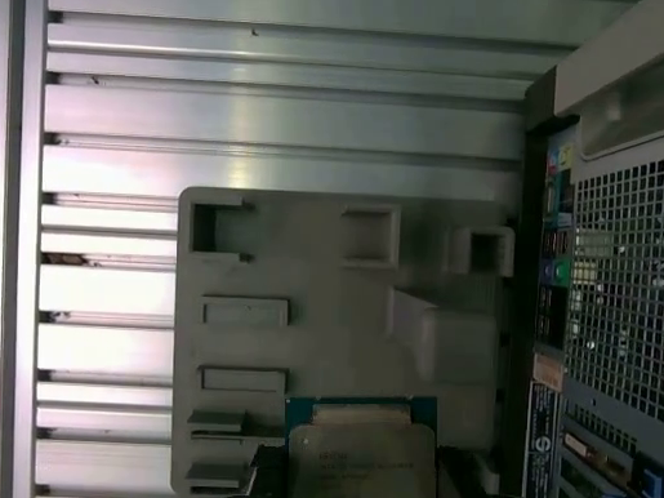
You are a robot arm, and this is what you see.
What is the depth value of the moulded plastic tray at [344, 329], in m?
0.337
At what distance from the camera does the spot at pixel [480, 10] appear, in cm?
34.4
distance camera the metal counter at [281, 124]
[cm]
34.1
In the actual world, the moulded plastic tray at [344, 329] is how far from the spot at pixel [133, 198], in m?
0.165
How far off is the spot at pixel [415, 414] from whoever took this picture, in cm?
15.0
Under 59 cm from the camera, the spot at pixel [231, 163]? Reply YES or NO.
YES
